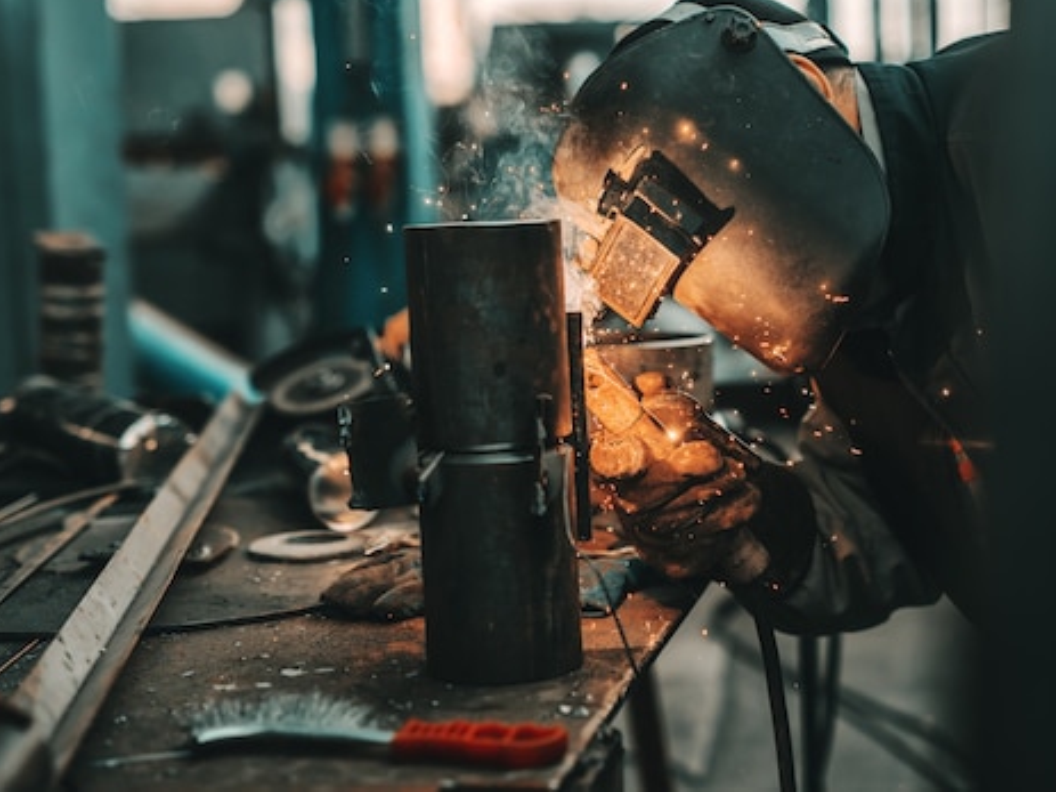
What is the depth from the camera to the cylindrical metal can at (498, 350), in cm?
169.2
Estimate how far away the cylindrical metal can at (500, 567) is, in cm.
169.9
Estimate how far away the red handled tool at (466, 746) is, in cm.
144.3
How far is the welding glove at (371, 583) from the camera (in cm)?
200.0
